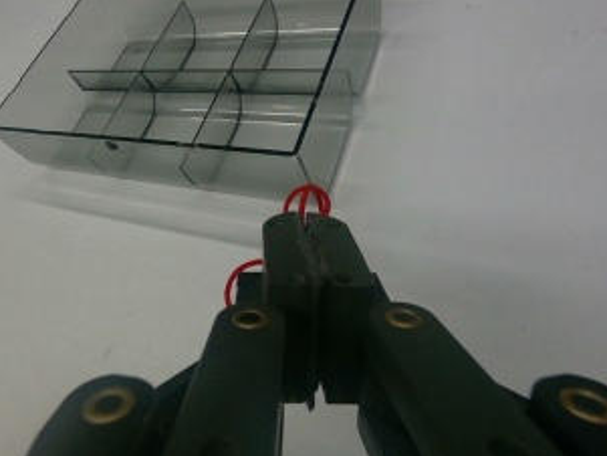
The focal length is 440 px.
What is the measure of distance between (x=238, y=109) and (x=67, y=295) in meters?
0.128

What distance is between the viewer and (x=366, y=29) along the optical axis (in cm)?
21.0

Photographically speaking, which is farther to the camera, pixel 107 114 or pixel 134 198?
pixel 107 114

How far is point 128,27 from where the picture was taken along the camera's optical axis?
0.957ft

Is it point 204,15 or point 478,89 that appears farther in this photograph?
point 204,15

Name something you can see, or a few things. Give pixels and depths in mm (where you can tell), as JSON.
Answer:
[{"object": "box", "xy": [140, 150], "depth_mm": 186}, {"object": "thin red band", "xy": [307, 196]}]

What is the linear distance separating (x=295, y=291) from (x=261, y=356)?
0.054 ft

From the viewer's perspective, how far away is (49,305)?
20.7cm

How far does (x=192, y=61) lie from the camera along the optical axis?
0.877 ft

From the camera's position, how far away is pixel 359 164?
0.202m

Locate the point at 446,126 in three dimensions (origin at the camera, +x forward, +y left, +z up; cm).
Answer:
(20.0, -6.3, 4.5)

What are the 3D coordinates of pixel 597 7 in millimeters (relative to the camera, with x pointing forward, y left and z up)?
(210, -133, 101)

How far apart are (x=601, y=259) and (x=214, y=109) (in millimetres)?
177

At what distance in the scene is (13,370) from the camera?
0.636 feet

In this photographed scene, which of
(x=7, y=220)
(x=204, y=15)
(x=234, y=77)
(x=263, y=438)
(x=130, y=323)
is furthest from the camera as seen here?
(x=204, y=15)

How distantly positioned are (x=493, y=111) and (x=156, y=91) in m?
0.176

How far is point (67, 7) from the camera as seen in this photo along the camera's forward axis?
1.163 feet

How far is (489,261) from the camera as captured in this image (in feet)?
0.549
